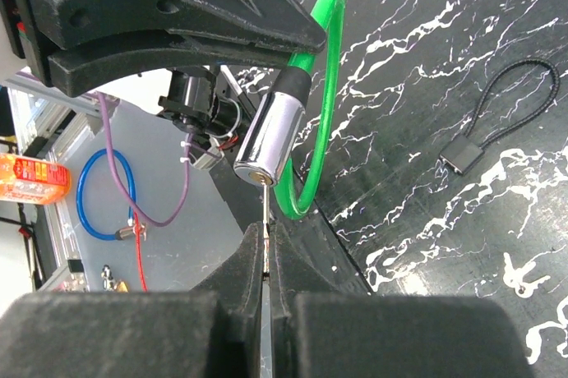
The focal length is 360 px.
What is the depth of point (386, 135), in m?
0.442
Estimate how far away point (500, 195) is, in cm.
36.8
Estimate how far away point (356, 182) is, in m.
0.453
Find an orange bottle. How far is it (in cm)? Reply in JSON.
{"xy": [23, 180], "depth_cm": 72.1}
